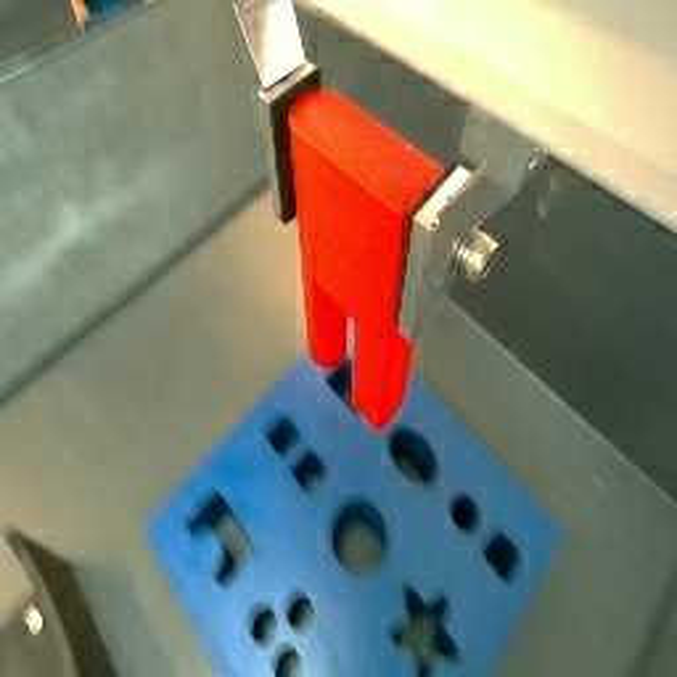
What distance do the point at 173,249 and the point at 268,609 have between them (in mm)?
352

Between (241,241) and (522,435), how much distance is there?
36.1 cm

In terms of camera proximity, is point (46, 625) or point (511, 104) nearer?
point (511, 104)

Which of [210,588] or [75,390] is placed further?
[75,390]

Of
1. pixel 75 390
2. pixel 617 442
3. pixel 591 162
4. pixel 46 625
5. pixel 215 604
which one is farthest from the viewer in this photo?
pixel 75 390

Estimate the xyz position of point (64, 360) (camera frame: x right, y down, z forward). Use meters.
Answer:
(-0.294, 0.019, 0.452)

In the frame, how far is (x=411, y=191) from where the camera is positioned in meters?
0.110

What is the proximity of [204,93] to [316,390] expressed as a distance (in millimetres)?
389

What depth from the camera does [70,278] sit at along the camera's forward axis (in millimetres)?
482

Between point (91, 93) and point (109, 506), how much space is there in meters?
0.382

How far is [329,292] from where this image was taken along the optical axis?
0.508 ft

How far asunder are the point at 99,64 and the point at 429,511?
0.549 m

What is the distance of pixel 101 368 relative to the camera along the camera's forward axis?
1.462 feet

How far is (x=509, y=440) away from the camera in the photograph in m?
0.394

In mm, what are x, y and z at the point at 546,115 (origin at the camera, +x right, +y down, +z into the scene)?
(36, -28, 68)

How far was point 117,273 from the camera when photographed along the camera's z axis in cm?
49.6

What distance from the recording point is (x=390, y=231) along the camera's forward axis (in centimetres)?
11.3

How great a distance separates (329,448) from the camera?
34.5cm

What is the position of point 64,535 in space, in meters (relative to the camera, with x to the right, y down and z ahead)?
(-0.240, 0.134, 0.369)

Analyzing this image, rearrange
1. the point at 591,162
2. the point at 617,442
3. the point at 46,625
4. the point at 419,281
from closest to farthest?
1. the point at 591,162
2. the point at 419,281
3. the point at 46,625
4. the point at 617,442

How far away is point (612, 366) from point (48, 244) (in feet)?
1.963

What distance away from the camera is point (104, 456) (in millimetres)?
402

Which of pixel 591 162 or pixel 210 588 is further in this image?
pixel 210 588
